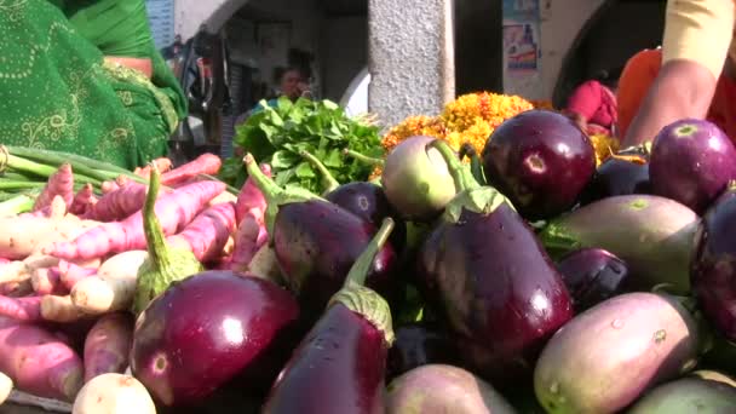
Width of the pink radish located at 133,224 please. [m] Roughly is fine.
Answer: That'd be about 0.03 m.
Give the true size of the green eggplant calyx located at 159,254 along its longest axis. [m] Roughly is fine.
Answer: It's 0.09 m long.
What's the distance to the green leafy vegetable from the camera position (m)? Roughly is fine.
Answer: Somewhere near 1.90 m.
Guess how far the green eggplant calyx located at 159,254 is from the lens. [m] Roughly is fine.
Answer: 0.88 m, roughly.
How long is the purple eggplant located at 492,281 from one end to the other (m)? Roughly is fine.
Answer: That's around 0.15 m.
